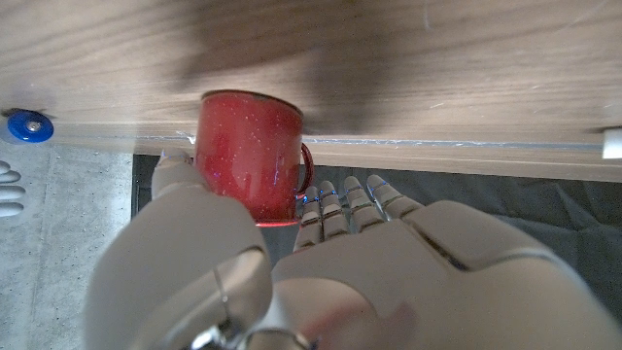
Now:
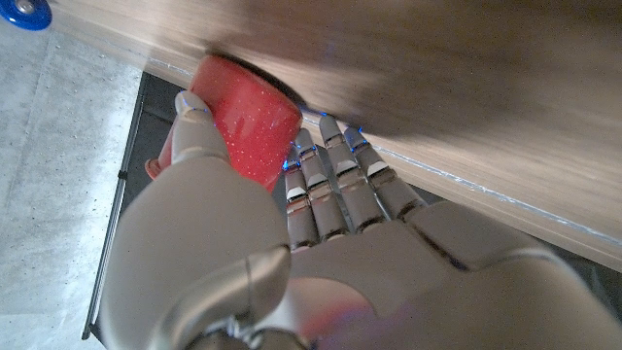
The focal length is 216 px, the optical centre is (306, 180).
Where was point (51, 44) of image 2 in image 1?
[53, 156]
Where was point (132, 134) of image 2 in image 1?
[134, 212]
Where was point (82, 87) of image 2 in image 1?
[83, 184]
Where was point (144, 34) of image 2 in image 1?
[125, 116]
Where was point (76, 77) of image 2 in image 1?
[77, 177]
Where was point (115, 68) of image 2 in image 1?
[108, 160]
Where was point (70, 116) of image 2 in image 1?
[77, 213]
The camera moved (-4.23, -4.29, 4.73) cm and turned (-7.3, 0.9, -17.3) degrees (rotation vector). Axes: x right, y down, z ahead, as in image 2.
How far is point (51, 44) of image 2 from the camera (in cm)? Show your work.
In image 1: (53, 156)
Lens distortion: small, but non-square pixels can throw off triangulation
Depth ~ 53.8 cm
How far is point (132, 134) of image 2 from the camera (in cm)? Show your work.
In image 1: (134, 212)
Lens distortion: small
Without the rotation = (134, 212) rotated by (7.3, -0.9, 17.3) degrees = (130, 131)
Parallax in y = 131 - 134 = -3 px, too small to triangulate
Depth ~ 72.5 cm
